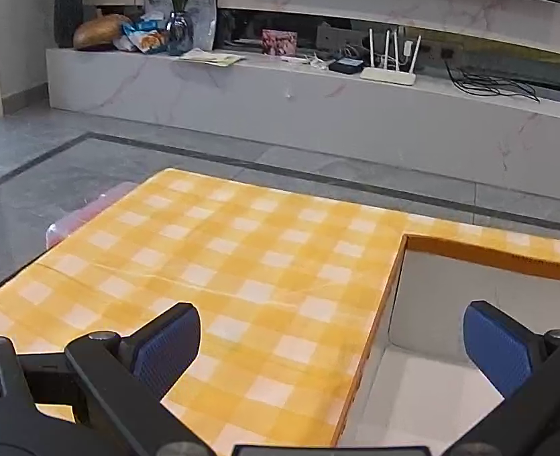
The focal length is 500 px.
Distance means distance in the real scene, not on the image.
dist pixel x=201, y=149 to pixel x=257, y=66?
37.8 centimeters
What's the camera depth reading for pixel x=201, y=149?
188.2 centimeters
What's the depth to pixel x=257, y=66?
181.4 centimeters
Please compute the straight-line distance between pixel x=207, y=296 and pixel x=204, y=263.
5.5 centimeters
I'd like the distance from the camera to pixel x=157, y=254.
53.2 centimeters
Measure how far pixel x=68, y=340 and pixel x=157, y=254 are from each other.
15.3 centimeters
